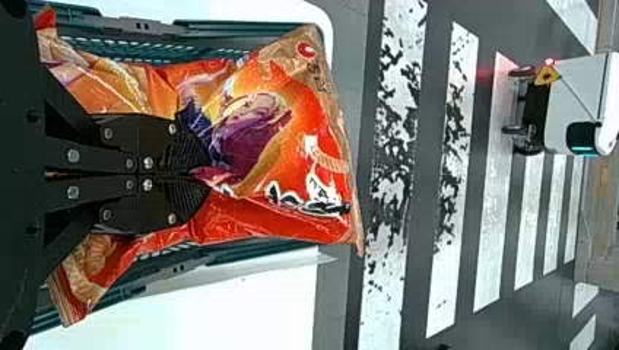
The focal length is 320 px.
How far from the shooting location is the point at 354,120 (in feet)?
5.42

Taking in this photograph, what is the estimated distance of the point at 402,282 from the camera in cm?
203.0

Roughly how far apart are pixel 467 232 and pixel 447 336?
829 millimetres

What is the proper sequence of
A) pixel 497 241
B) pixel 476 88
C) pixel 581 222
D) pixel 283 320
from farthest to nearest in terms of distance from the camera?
1. pixel 581 222
2. pixel 497 241
3. pixel 476 88
4. pixel 283 320

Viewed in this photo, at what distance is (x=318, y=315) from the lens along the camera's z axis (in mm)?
1602

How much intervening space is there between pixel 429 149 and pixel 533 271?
2725 mm

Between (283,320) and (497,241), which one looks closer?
(283,320)

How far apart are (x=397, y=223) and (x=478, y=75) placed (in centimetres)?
143.8

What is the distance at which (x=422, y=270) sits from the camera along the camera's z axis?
2.18 meters

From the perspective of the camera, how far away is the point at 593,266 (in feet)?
16.14

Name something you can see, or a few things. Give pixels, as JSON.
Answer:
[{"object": "crate", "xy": [212, 28]}, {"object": "snack bag", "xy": [314, 146]}]

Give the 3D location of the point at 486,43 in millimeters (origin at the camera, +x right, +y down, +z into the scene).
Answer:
(1429, -1055, 2532)

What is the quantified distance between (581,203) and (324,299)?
5.24 meters

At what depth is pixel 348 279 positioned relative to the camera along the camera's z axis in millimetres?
1714

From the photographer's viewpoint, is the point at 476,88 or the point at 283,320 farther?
the point at 476,88

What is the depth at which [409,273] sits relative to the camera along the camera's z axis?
207.9 cm

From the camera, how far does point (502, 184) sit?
2.94 meters

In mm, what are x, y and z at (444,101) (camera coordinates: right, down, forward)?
(938, -503, 2193)
